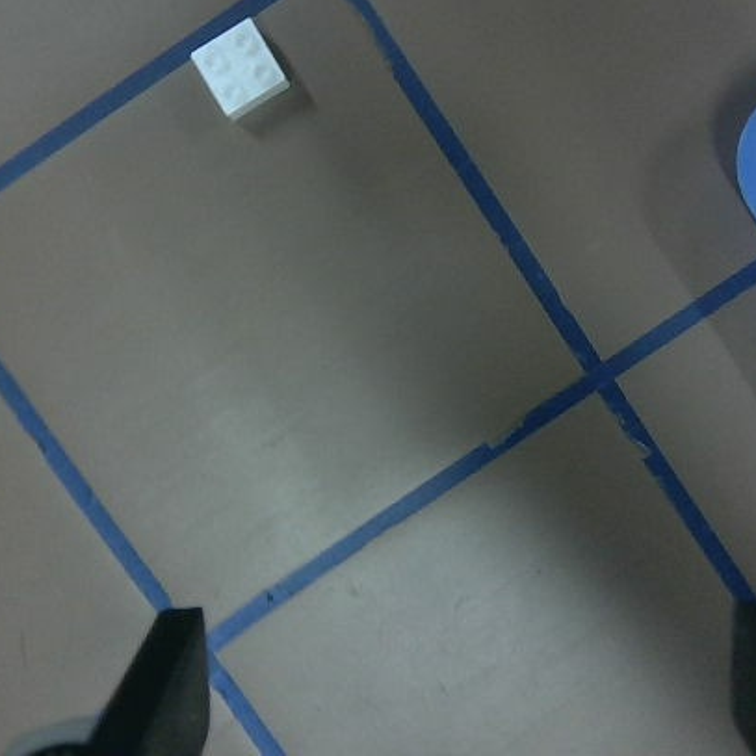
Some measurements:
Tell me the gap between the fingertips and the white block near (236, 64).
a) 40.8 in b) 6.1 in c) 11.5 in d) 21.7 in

c

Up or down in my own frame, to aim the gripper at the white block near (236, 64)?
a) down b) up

b

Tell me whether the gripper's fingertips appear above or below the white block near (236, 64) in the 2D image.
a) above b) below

b

